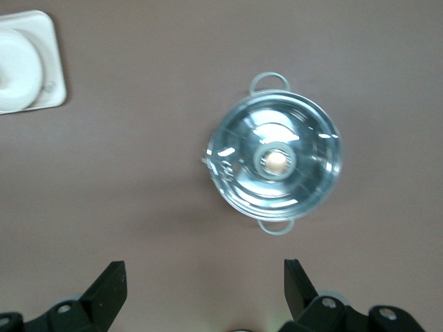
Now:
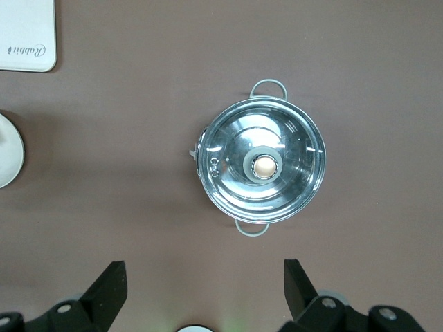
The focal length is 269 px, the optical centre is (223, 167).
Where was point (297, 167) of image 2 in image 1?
[313, 156]
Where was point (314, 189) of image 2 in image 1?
[334, 176]
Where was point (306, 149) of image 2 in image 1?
[319, 136]
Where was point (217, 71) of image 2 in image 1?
[216, 75]
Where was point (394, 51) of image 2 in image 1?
[400, 17]
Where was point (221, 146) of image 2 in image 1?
[233, 149]
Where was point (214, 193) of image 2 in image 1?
[232, 196]
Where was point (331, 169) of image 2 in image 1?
[351, 153]
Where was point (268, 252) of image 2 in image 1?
[299, 247]
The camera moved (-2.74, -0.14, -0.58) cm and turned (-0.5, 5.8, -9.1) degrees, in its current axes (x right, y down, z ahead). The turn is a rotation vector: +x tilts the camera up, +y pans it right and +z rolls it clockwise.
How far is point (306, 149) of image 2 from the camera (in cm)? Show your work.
In image 1: (319, 136)
Lens distortion: small
With the camera's turn undone = (319, 136) rotated by (0.5, -5.8, 9.1) degrees = (293, 148)
Disparity in x = 293 - 306 = -13 px
Pixels from centre = 293 - 223 = 70 px
Depth = (focal length × move right - pixels from centre × move ahead) / disparity = (269 × (-2.74) - 70 × (-0.58)) / (-13) = (-737.06 - (-40.6)) / (-13) = -696.46 / (-13) = 53.6 cm
